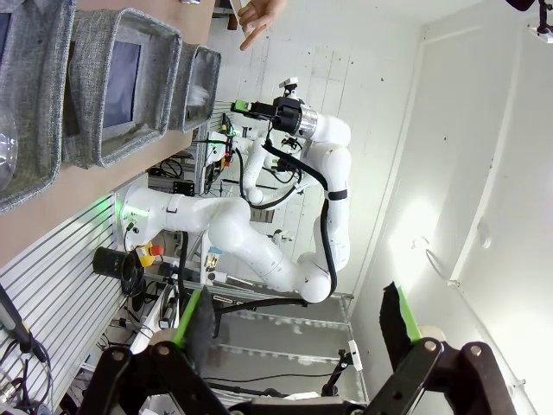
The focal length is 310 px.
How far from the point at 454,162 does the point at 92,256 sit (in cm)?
259.4

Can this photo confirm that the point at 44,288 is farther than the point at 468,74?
No

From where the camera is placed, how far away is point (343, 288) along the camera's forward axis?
14.156ft

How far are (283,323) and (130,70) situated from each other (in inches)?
143.73

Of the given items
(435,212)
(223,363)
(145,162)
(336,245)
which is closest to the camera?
(145,162)

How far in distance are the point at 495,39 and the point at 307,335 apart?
3.635 meters

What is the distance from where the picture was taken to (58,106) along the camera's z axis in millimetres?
255

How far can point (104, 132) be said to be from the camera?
47.4 cm

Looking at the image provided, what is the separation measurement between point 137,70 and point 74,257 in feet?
1.530

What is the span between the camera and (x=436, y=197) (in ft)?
8.432

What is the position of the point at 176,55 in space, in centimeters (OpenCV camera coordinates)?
(-20.7, -31.2, 55.1)

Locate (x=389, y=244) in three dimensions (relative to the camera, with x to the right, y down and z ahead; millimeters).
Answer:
(1284, 379, 3527)

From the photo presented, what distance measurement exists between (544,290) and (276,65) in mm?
3245

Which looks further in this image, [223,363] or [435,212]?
[223,363]

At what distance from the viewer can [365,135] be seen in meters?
3.499

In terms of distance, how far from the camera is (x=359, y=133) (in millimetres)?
3497

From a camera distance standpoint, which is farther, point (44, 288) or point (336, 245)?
point (336, 245)

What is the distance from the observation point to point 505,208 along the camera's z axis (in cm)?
163.0

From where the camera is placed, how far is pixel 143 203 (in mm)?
893

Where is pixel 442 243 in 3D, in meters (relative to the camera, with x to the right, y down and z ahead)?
(1.355, 0.262, 2.365)

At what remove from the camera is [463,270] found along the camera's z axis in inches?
78.87

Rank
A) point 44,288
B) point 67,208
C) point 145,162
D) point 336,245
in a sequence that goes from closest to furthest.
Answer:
point 67,208, point 44,288, point 145,162, point 336,245

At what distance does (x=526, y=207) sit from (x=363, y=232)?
8.427ft
